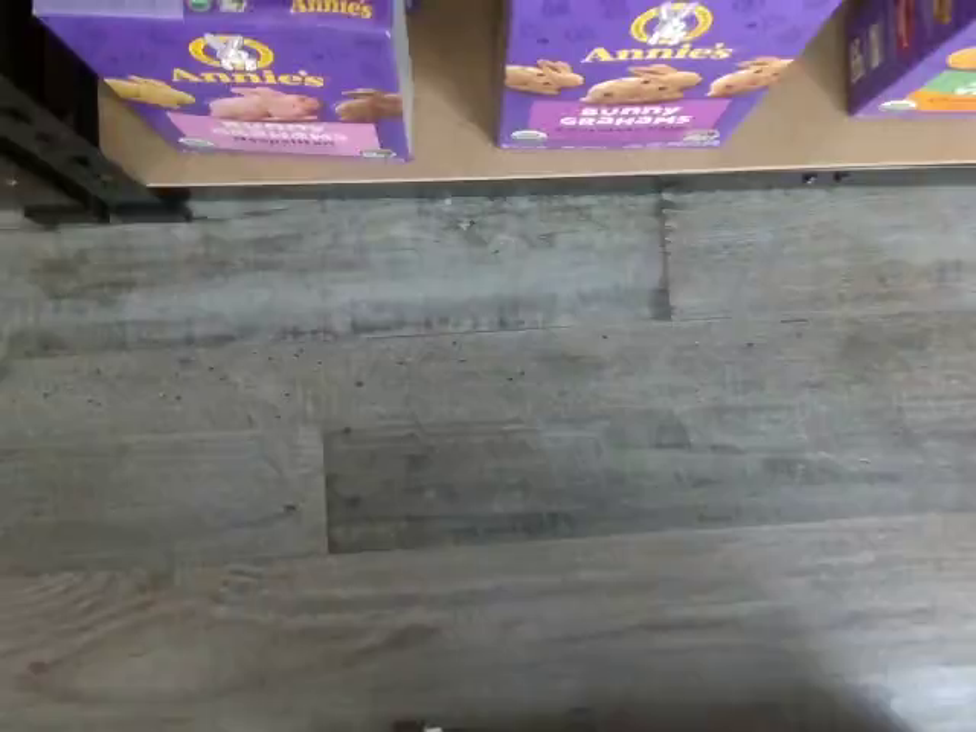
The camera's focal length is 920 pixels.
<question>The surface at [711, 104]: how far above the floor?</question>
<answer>About 146 mm</answer>
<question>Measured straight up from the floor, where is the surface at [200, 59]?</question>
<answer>About 234 mm</answer>
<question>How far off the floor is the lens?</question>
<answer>About 619 mm</answer>
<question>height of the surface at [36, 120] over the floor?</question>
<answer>About 192 mm</answer>
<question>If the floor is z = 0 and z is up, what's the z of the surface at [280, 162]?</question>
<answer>About 76 mm</answer>
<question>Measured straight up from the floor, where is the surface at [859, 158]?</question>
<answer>About 66 mm</answer>
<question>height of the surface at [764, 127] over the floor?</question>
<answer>About 68 mm</answer>
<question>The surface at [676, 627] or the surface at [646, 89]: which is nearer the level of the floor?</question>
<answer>The surface at [676, 627]</answer>
